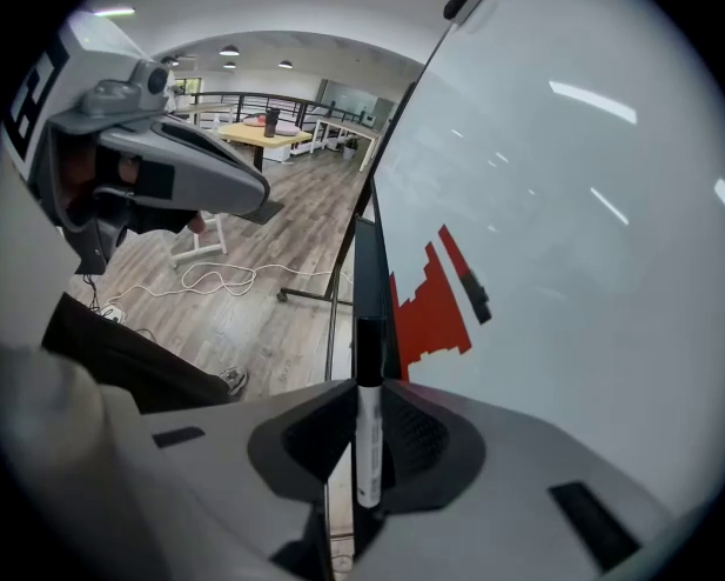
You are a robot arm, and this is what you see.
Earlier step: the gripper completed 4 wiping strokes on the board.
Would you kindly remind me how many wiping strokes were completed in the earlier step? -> 4 wiping strokes
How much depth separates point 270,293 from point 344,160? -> 2064 millimeters
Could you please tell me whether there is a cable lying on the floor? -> Yes, a white cable is lying on the floor.
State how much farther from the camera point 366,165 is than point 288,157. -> 504 millimeters
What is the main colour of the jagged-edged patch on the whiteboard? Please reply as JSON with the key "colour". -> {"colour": "red"}
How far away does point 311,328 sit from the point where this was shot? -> 1036 millimeters
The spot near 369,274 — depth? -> 241 millimeters
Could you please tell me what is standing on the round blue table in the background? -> The table is yellowish, not blue; a dark object stands on it.
